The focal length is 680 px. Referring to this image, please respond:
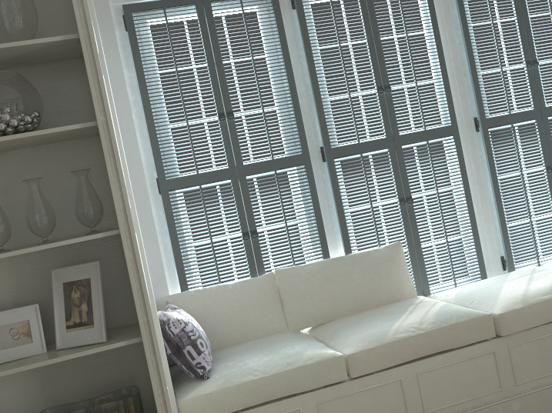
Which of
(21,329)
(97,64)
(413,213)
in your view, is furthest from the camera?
(413,213)

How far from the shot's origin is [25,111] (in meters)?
2.51

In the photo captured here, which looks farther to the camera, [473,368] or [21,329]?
[473,368]

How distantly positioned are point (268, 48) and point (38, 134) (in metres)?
1.77

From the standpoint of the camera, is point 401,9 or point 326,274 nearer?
point 326,274

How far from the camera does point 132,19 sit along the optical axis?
366 centimetres

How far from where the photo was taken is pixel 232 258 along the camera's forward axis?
3885mm

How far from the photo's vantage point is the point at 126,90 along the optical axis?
12.1 ft

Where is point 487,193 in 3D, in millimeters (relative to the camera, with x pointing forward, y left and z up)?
(4216, -1317, 81)

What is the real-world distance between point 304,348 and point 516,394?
108 cm

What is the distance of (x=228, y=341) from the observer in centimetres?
361

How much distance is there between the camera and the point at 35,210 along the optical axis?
2599mm

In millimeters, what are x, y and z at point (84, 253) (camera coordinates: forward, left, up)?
(2827, 787, -192)

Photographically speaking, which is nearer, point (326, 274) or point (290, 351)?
point (290, 351)

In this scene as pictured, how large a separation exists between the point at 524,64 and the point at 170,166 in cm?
229

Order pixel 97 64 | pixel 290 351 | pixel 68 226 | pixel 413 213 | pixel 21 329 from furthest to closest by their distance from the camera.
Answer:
pixel 413 213 → pixel 290 351 → pixel 68 226 → pixel 21 329 → pixel 97 64

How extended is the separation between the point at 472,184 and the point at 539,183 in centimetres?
44

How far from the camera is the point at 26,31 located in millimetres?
2570

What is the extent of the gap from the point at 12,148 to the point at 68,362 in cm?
89

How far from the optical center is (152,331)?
251cm

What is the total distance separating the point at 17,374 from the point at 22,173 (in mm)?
803

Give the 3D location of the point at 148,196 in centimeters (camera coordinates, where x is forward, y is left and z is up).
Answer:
(370, 69, 5)

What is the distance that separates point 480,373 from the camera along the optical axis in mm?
3300
